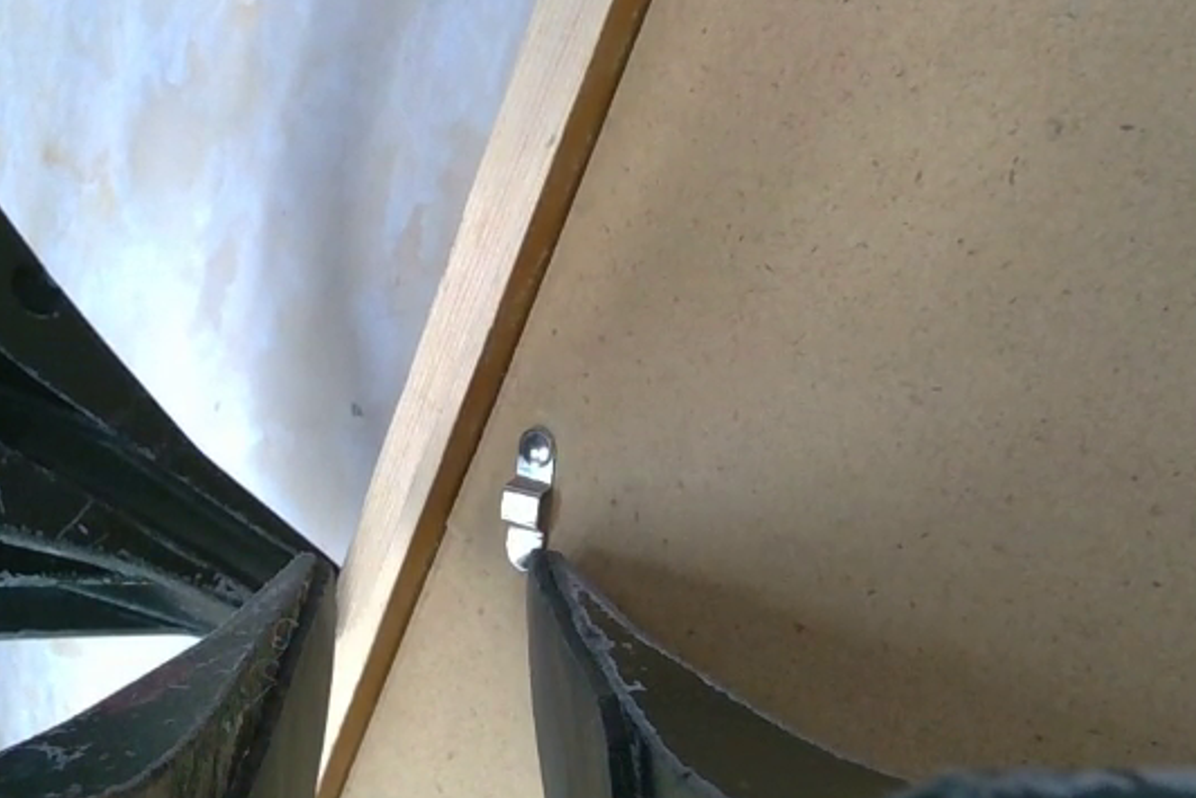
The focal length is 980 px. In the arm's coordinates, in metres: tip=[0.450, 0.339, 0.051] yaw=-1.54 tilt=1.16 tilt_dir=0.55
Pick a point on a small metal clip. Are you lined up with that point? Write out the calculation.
Small metal clip: pixel (524, 493)
Spot straight below the gripper: (510, 566)
Error right in the picture ≈ 0.004 m
Error up in the picture ≈ 0.013 m
Picture right, in the arm's axes = (cos(yaw), sin(yaw)) = (cos(-1.54), sin(-1.54)) = (0.031, -1.000)
Picture up, in the arm's axes = (-sin(yaw), cos(yaw)) = (1.000, 0.031)
Move = error right × picture right + error up × picture up = 0.004 × (0.031, -1.000) + 0.013 × (1.000, 0.031) = (0.013, -0.004) m
Goal = tip + move = (0.450, 0.339) + (0.013, -0.004) = (0.463, 0.335) m
Length of the move = √(0.013² + (-0.004)²) = 0.014 m
Lined up (within 0.02 m)? 0.014 < 0.02, so yes
